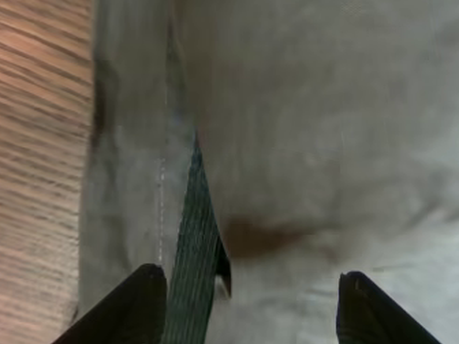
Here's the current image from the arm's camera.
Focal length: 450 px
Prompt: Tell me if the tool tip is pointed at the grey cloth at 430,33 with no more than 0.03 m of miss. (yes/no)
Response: No.

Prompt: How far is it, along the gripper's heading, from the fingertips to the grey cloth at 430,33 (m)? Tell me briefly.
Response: Approx. 0.043 m.

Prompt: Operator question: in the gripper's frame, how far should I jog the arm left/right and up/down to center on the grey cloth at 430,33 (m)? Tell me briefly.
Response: It's 0.046 m to the right and 0.045 m up.

